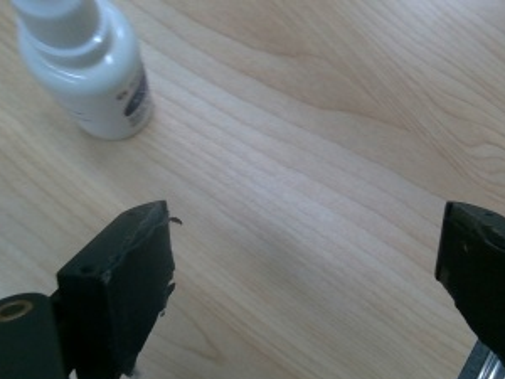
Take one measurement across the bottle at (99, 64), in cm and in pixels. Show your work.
Real span: about 2.8 cm
Endpoints: (34, 74), (142, 59)
Span in pixels = sqrt((142 - 34)^2 + (74 - 59)^2) = 109 px
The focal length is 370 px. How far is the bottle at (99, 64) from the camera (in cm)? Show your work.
Depth = focal length * real span / span in pixels = 370 * 2.8 / 109 = 9.5 cm
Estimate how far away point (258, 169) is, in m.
0.158
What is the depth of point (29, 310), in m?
0.062
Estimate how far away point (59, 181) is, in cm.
14.0
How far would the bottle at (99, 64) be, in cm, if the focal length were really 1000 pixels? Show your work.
Depth = focal length * real span / span in pixels = 1000 * 2.8 / 109 = 25.7 cm
